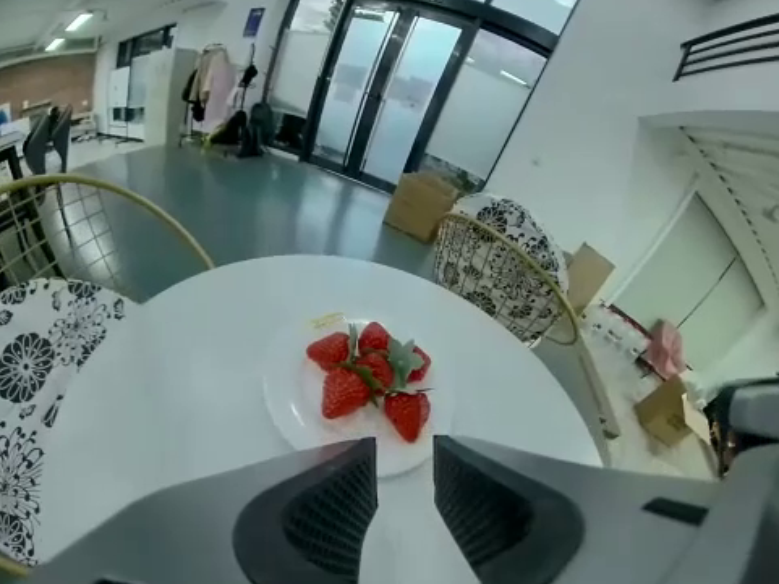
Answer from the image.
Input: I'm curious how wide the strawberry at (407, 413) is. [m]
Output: ~0.027 m.
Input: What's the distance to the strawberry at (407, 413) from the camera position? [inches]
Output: ~6.1 in.
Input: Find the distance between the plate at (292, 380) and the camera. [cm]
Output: ~16.4 cm.
